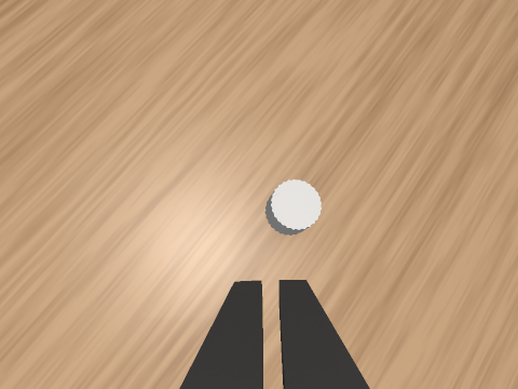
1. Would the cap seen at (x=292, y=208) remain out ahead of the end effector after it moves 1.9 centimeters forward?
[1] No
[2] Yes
2
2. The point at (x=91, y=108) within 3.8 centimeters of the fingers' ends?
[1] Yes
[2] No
2
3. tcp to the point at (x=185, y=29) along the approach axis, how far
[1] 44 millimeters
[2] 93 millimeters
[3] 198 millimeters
2
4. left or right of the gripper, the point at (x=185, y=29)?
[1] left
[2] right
1
